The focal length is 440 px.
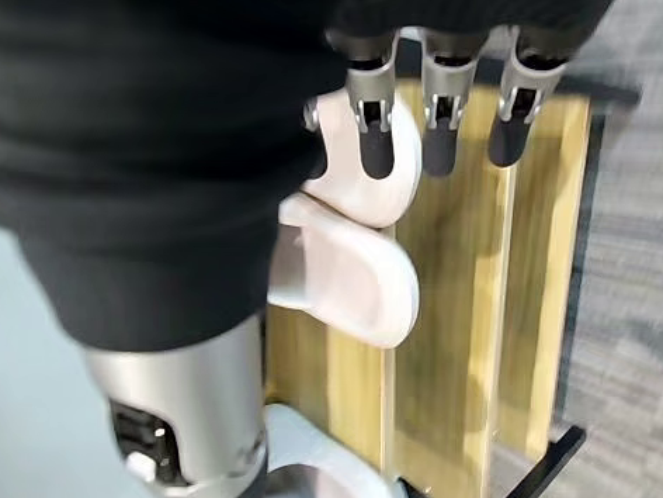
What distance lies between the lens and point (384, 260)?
303 millimetres

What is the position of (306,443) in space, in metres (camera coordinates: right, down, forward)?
(-0.024, 0.191, 0.427)

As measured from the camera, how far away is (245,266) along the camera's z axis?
5.7 centimetres

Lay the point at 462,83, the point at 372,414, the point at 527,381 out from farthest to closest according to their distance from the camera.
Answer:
the point at 527,381 → the point at 372,414 → the point at 462,83

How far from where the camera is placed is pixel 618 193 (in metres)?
0.58

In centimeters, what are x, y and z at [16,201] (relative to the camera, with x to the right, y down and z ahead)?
(-3.1, -0.5, 4.5)

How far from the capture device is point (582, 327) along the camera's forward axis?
2.133 ft

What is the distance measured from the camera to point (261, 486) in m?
0.08

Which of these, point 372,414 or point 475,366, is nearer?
point 372,414

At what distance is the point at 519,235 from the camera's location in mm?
590

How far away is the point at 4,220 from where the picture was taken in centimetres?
4.7

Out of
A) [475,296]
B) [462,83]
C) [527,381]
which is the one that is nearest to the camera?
[462,83]

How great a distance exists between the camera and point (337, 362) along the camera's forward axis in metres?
0.41

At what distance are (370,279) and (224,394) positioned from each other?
0.26 meters

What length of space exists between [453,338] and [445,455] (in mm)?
161

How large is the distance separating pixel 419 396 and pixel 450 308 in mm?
132

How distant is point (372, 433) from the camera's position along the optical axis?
1.251 feet

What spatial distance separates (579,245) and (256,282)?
2.263 feet

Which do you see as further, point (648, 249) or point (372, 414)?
point (648, 249)

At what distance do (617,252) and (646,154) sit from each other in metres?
0.14

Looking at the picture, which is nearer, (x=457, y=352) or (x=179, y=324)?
(x=179, y=324)

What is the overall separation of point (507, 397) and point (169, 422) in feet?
2.25

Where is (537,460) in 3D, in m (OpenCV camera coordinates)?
(0.312, 0.321, 0.642)
